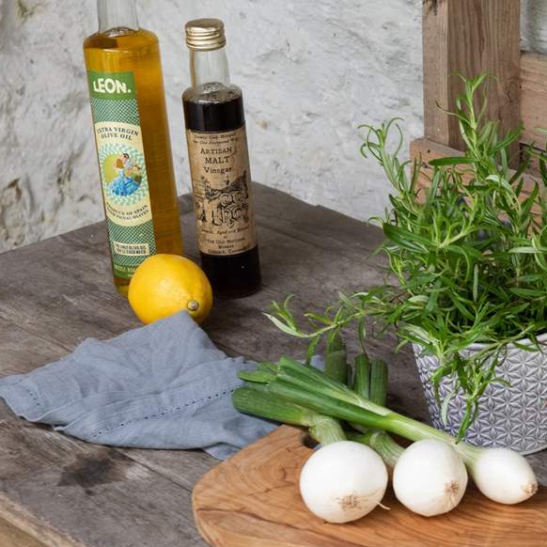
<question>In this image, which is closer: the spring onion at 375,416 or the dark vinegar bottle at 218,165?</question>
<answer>The spring onion</answer>
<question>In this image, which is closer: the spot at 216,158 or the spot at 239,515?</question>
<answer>The spot at 239,515</answer>
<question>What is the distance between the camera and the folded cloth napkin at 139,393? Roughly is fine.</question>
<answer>6 feet</answer>
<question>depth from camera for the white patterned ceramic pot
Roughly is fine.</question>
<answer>5 feet</answer>
